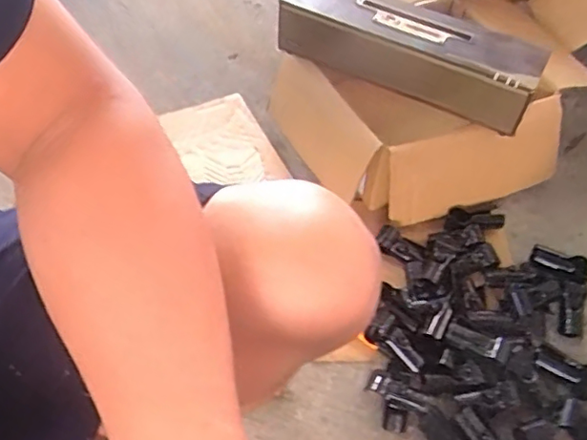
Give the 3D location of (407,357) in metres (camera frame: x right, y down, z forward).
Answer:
(0.141, 0.170, 0.709)

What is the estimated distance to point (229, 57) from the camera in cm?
109.9

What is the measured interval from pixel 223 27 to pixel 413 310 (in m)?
0.748

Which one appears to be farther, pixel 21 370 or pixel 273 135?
pixel 273 135

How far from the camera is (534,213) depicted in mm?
881

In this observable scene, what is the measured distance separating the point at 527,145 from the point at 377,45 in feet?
0.852

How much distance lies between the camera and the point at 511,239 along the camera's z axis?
0.852 metres

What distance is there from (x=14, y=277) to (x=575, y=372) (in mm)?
659

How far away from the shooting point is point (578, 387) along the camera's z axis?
70.9 centimetres

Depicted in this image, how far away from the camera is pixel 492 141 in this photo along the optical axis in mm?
809

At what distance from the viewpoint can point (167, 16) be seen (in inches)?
49.16

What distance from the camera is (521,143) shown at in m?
0.808

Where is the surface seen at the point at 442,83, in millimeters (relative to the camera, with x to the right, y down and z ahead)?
(208, -190, 788)

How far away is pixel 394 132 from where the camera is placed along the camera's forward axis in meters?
0.879

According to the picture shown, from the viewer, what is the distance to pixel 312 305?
32.1 centimetres

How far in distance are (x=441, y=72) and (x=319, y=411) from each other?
47.4 centimetres

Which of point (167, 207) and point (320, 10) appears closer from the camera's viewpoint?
point (167, 207)

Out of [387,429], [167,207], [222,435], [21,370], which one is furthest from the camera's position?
[387,429]

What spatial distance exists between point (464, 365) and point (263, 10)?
2.748 ft

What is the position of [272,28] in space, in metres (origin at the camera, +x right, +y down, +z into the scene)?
(-0.042, -0.392, 1.165)

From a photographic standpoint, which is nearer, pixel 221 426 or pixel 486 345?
pixel 221 426

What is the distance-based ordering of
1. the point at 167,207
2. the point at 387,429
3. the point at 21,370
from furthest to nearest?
the point at 387,429
the point at 21,370
the point at 167,207
